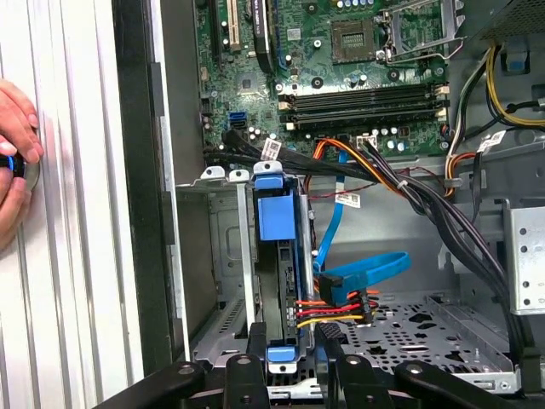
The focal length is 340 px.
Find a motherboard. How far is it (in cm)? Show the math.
Location: (298, 72)
Endpoints: (199, 78), (445, 78)
Span in pixels = 445 − 199 = 246 px
True span ≈ 24.5 cm
Distance = focal length × true span ÷ span in pixels = 340 × 24.5 ÷ 246 = 33.9 cm
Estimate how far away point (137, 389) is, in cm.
9.6
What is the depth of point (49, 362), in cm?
39.4
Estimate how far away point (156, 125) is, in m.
0.198
